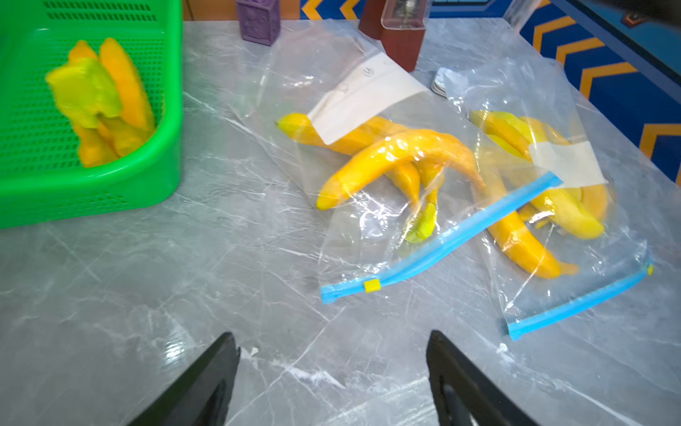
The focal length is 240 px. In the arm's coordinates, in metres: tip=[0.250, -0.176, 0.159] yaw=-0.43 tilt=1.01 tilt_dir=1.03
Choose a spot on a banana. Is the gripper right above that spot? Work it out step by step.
Banana: pixel (387, 158)
Spot straight below the gripper: (306, 351)
Gap right in the picture ≈ 0.076 m
Gap up in the picture ≈ 0.176 m
Picture right, in the arm's axes = (cos(yaw), sin(yaw)) = (cos(-0.43), sin(-0.43)) = (0.909, -0.417)
Picture up, in the arm's axes = (-sin(yaw), cos(yaw)) = (0.417, 0.909)
Move = gap right * picture right + gap up * picture up = 0.076 * (0.909, -0.417) + 0.176 * (0.417, 0.909) = (0.142, 0.128) m
Target = tip + move = (0.250, -0.176) + (0.142, 0.128) = (0.392, -0.048) m
Distance to move = sqrt(0.142^2 + 0.128^2) = 0.191 m
Lined up (within 0.02 m)? 0.191 >= 0.02, so no
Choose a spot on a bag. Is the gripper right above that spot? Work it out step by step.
Bag: pixel (354, 235)
Spot straight below the gripper: (306, 351)
Gap right in the picture ≈ 0.049 m
Gap up in the picture ≈ 0.109 m
Picture right, in the arm's axes = (cos(yaw), sin(yaw)) = (cos(-0.43), sin(-0.43)) = (0.909, -0.417)
Picture up, in the arm's axes = (-sin(yaw), cos(yaw)) = (0.417, 0.909)
Move = gap right * picture right + gap up * picture up = 0.049 * (0.909, -0.417) + 0.109 * (0.417, 0.909) = (0.090, 0.079) m
Target = tip + move = (0.250, -0.176) + (0.090, 0.079) = (0.340, -0.097) m
Distance to move = sqrt(0.090^2 + 0.079^2) = 0.120 m
Lined up (within 0.02 m)? 0.120 >= 0.02, so no
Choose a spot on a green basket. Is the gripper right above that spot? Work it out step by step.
Green basket: pixel (110, 198)
Spot straight below the gripper: (306, 351)
Gap right in the picture ≈ -0.188 m
Gap up in the picture ≈ 0.113 m
Picture right, in the arm's axes = (cos(yaw), sin(yaw)) = (cos(-0.43), sin(-0.43)) = (0.909, -0.417)
Picture up, in the arm's axes = (-sin(yaw), cos(yaw)) = (0.417, 0.909)
Move = gap right * picture right + gap up * picture up = -0.188 * (0.909, -0.417) + 0.113 * (0.417, 0.909) = (-0.124, 0.181) m
Target = tip + move = (0.250, -0.176) + (-0.124, 0.181) = (0.126, 0.005) m
Distance to move = sqrt((-0.124)^2 + 0.181^2) = 0.219 m
Lined up (within 0.02 m)? 0.219 >= 0.02, so no
